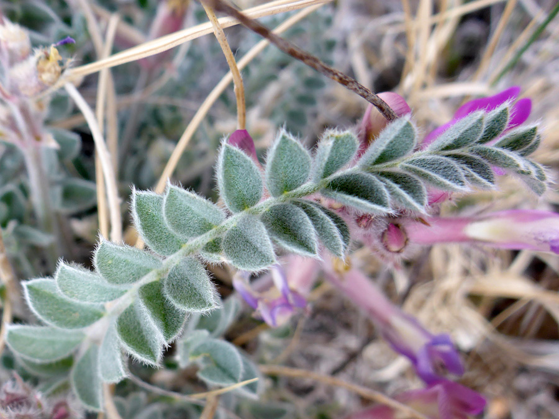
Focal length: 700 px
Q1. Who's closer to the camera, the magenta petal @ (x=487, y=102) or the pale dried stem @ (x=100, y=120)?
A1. magenta petal

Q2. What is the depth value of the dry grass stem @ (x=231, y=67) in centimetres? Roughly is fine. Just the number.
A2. 10

